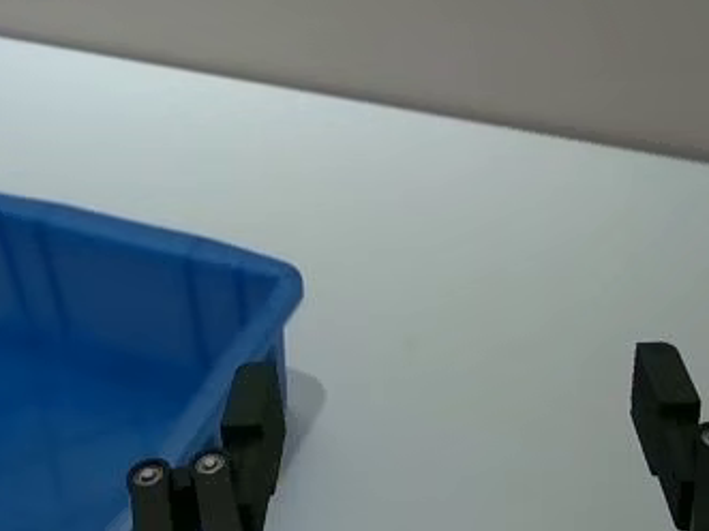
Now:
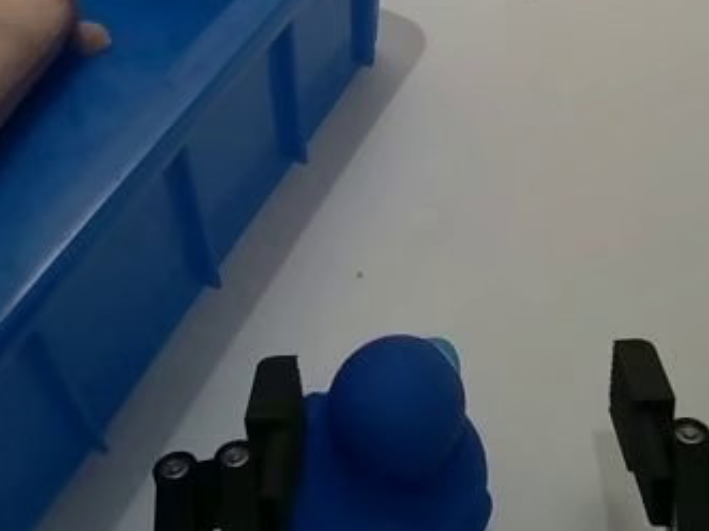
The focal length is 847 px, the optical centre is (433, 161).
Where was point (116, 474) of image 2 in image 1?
out of view
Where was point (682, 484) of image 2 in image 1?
on the gripper
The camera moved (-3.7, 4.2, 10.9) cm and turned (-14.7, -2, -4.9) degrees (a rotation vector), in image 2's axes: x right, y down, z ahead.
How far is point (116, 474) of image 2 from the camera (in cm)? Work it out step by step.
Same point in image 1: out of view, so can't triangulate
Depth ≈ 18.5 cm
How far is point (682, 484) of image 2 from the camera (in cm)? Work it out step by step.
Same point in image 1: it moves with the camera, so can't triangulate
Depth ≈ 14.1 cm
